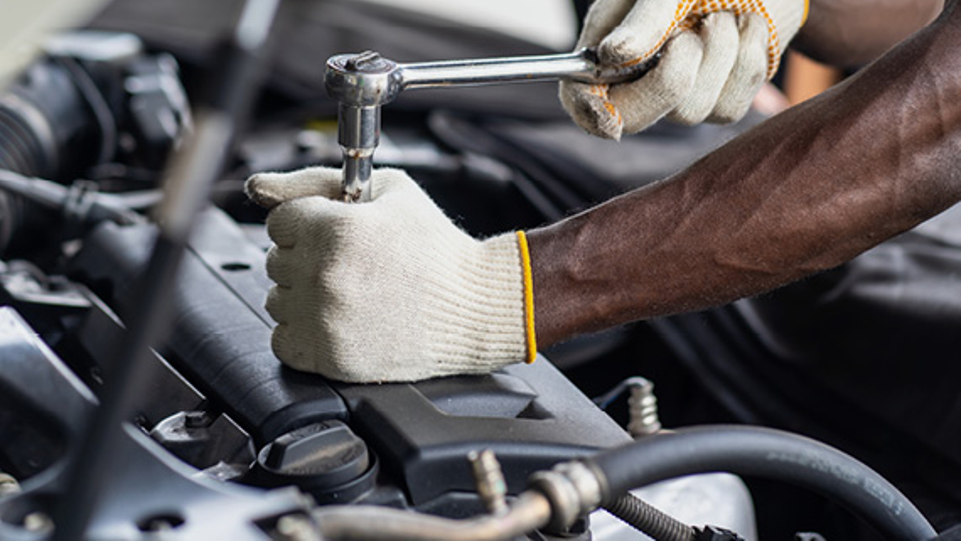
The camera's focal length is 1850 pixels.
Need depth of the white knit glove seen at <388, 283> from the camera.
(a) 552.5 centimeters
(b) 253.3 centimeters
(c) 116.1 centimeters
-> c
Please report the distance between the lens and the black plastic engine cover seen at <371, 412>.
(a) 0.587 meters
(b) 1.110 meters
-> b
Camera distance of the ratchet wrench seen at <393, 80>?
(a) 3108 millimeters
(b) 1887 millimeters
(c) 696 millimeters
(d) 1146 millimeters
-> d
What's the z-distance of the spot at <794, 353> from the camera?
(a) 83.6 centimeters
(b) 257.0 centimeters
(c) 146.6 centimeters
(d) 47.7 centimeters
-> c
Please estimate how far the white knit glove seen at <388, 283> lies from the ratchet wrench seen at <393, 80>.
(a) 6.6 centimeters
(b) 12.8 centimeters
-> b
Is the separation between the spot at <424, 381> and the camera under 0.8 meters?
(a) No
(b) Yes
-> a
